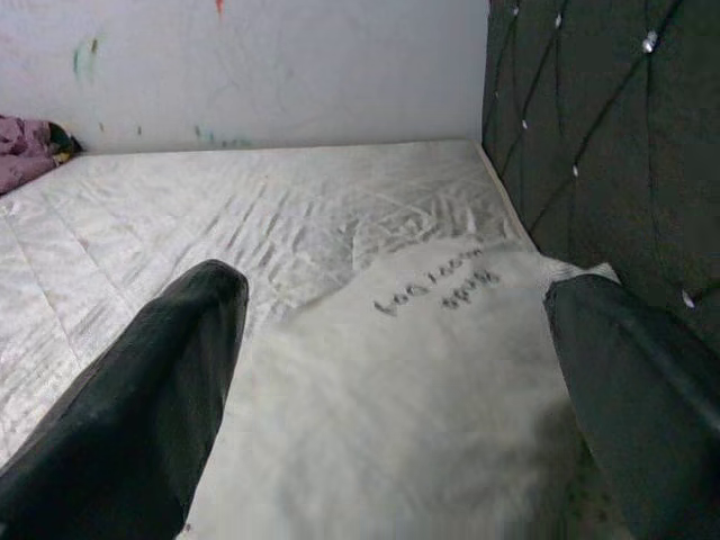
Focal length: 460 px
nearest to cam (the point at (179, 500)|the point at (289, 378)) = The point at (179, 500).
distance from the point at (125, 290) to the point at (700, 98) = 807 millimetres.
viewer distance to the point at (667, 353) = 67 millimetres.
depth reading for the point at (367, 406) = 334 millimetres.
